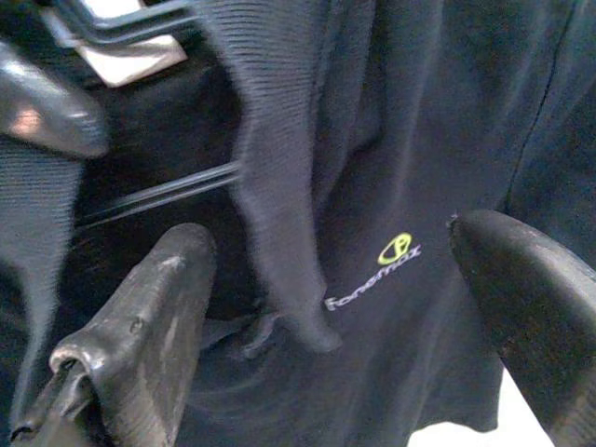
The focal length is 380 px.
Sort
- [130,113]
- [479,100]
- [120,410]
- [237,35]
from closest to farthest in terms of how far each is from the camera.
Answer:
1. [120,410]
2. [237,35]
3. [130,113]
4. [479,100]

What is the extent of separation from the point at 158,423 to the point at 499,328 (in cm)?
7.2

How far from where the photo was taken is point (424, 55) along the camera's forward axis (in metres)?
0.117

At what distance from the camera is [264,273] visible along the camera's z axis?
0.346ft

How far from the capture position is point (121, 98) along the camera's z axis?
10.8cm

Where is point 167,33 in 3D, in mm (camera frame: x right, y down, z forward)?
(-32, -46, 90)

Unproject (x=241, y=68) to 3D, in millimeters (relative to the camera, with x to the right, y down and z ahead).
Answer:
(-12, -32, 79)

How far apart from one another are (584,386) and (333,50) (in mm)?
95

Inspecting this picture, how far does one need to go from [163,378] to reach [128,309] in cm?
1.4

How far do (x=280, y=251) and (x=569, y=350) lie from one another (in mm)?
68

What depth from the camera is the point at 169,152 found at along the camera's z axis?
11.5 centimetres

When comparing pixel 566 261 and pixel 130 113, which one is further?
pixel 130 113

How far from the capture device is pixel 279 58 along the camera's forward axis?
8.6 centimetres

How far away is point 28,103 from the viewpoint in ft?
0.264

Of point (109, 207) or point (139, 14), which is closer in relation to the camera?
point (139, 14)

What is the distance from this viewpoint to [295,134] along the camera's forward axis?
0.309ft

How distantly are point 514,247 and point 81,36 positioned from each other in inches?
4.39

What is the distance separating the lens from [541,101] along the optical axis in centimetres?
17.3

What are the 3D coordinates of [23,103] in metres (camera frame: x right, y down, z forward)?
(-0.059, -0.025, 0.081)

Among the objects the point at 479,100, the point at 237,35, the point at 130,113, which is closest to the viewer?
the point at 237,35

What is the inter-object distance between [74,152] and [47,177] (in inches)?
0.41

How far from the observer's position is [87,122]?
0.084m

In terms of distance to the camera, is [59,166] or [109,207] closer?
[59,166]
